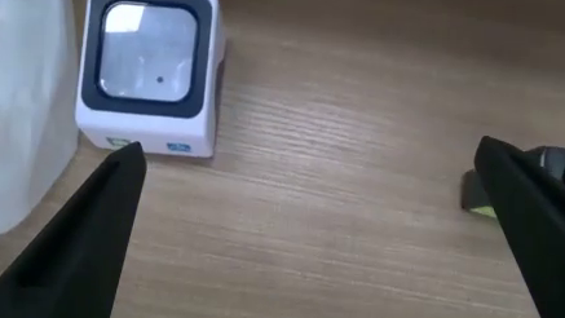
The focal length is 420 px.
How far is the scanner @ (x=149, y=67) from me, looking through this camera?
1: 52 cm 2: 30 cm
2
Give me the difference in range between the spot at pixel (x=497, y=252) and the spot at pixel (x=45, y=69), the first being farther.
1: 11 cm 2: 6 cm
2
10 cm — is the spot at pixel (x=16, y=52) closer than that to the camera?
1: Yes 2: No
2
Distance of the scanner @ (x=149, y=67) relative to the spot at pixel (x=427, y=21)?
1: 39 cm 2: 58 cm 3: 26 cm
3
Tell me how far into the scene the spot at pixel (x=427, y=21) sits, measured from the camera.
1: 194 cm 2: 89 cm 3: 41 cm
3
